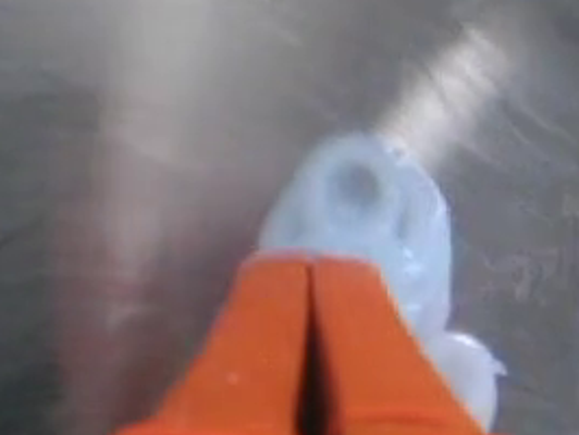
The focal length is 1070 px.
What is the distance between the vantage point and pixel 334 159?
0.492 feet

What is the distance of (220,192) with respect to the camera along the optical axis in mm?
148

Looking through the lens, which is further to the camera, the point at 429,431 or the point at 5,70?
the point at 5,70

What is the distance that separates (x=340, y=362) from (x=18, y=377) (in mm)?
64

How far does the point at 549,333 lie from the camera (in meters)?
0.162

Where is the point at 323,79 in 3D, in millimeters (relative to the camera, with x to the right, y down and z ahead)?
(5, -19, 149)

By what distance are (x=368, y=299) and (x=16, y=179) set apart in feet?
0.185

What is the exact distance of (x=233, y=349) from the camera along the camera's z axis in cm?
9.7

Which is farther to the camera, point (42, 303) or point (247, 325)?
point (42, 303)

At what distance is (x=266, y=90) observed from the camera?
0.482 feet

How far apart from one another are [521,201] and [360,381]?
73 millimetres

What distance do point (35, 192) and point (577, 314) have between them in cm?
8.1

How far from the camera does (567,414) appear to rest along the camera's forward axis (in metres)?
0.164

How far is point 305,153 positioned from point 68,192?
1.28 inches

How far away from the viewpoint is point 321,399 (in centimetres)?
10.3

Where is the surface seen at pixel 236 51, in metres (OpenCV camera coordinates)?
(-0.007, -0.023, 0.145)

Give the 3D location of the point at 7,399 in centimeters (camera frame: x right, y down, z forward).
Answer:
(-3.6, 2.3, 14.5)

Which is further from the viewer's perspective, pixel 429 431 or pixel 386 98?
pixel 386 98

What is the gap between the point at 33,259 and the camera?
0.143 m

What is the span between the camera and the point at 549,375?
0.534 feet

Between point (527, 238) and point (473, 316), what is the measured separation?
0.046 feet
